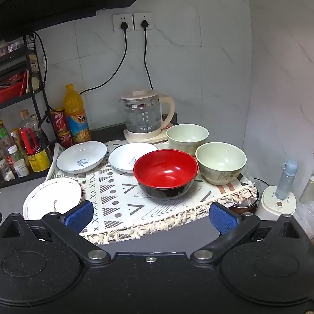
closer to camera (the flat white flower plate at (52,198) vs pixel (235,243)):
pixel (235,243)
closer to camera (the patterned cloth at (116,195) vs the deep white plate at (81,157)):
the patterned cloth
closer to camera (the smaller white dish at (129,157) vs pixel (291,125)):
the smaller white dish at (129,157)
closer to camera (pixel (194,225) vs pixel (106,16)):
pixel (194,225)
closer to camera (pixel (89,233) vs pixel (86,169)):
pixel (89,233)
true distance the red-and-black bowl at (165,172) to the deep white plate at (81,157):
14 inches
the smaller white dish at (129,157) ↔ pixel (89,233) distance:
13 inches
distance from camera to the red-and-black bowl at (165,172):
21 inches
